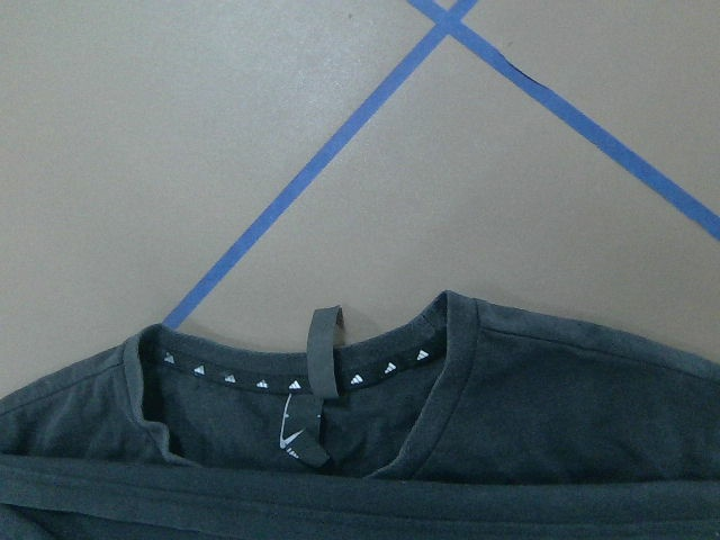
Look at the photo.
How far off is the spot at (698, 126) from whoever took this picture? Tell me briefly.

Measured from the camera, the spot at (698, 126) is 11 in away.

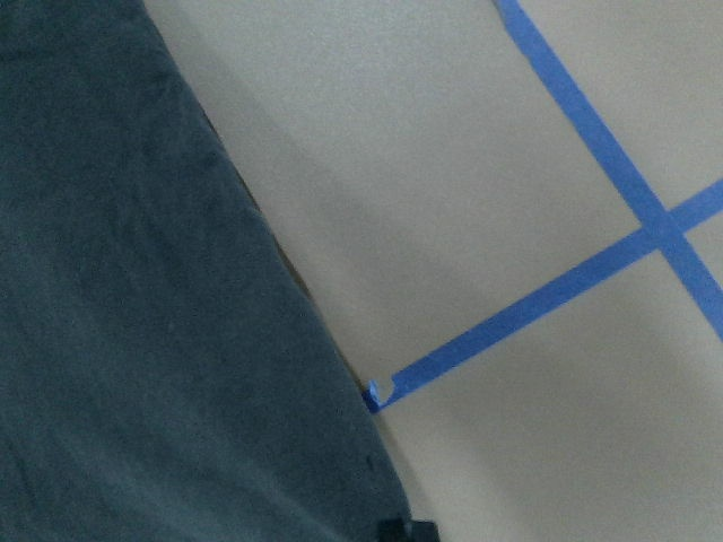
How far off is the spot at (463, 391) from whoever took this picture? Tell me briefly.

Measured from the camera, the spot at (463, 391) is 8 in away.

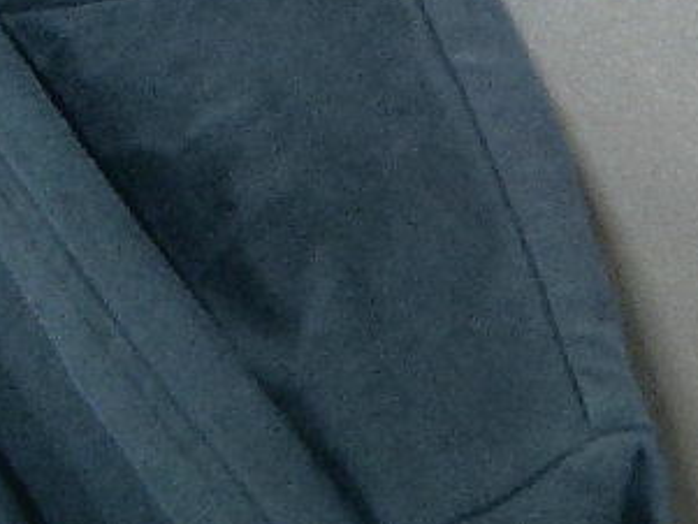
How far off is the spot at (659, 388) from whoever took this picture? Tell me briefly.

Measured from the camera, the spot at (659, 388) is 8 in away.

